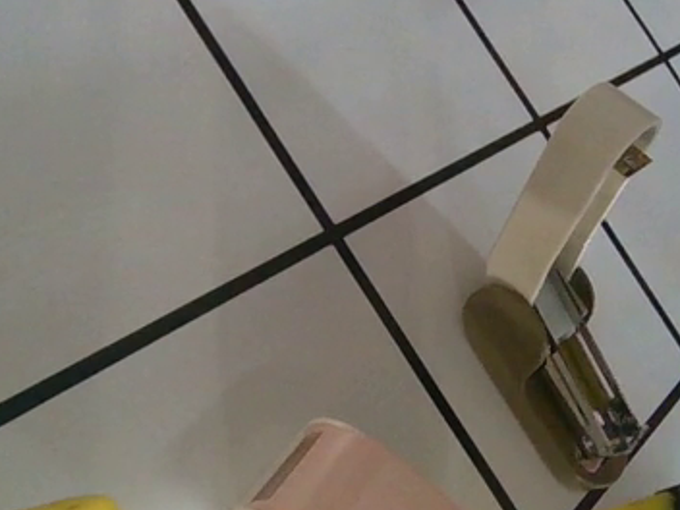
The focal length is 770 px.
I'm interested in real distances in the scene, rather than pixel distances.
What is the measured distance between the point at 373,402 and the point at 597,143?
81 millimetres

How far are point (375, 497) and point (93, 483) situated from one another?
0.180 feet

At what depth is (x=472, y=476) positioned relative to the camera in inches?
7.61

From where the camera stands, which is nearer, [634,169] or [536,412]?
[634,169]

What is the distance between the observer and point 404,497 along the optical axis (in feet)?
0.472

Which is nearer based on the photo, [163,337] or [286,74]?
[163,337]

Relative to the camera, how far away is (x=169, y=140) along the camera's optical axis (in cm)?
18.8

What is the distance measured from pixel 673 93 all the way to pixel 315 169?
18.7cm

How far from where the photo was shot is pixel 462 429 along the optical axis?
19.7 cm

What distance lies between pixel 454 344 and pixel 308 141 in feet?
0.222

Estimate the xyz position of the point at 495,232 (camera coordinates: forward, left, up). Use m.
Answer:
(0.229, -0.047, 0.007)

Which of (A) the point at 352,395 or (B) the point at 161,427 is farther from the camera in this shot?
(A) the point at 352,395

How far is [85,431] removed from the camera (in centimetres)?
15.4

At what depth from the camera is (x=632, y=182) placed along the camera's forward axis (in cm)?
27.4

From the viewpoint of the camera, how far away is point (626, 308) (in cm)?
24.6

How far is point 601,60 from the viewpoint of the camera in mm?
292

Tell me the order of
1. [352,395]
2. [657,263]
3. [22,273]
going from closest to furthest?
[22,273]
[352,395]
[657,263]

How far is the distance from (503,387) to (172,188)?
101 mm

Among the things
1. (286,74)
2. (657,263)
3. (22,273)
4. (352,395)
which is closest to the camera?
(22,273)

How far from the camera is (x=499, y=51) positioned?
26.4 cm

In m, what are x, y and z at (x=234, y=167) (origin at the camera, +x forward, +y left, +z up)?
(0.194, 0.026, 0.022)

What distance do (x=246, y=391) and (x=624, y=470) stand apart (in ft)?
0.391

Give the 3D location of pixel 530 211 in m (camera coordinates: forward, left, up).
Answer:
(0.179, -0.045, 0.010)
